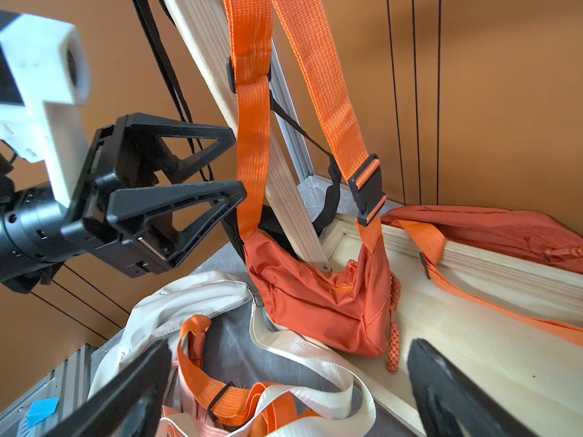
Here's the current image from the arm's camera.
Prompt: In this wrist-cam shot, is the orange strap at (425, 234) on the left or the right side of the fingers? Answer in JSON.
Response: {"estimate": "right"}

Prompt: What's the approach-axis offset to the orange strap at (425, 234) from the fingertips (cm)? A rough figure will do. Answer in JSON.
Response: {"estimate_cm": 27}

